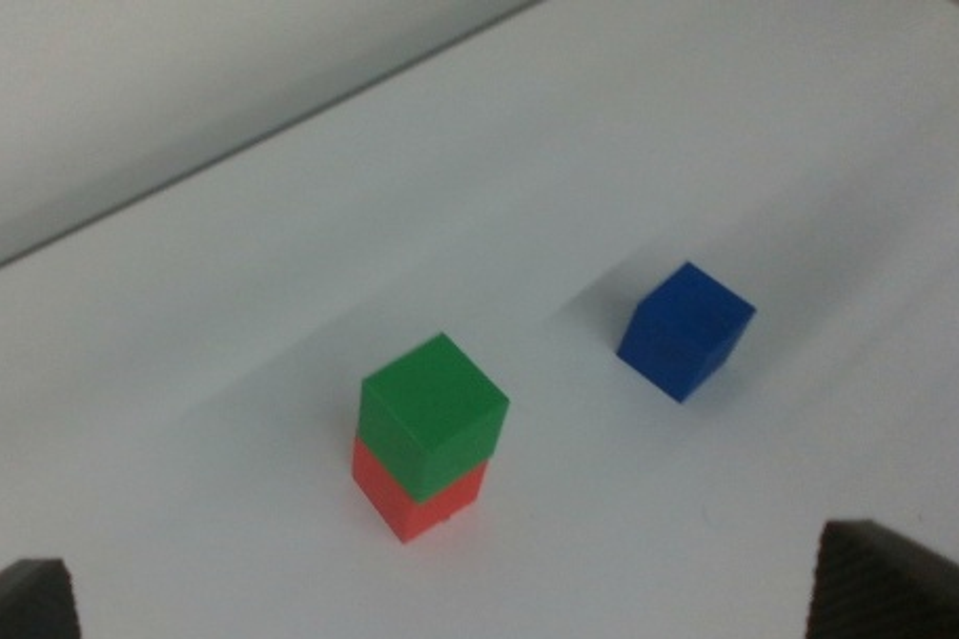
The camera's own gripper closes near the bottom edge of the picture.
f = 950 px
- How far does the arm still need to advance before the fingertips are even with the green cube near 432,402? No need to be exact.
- around 30 cm
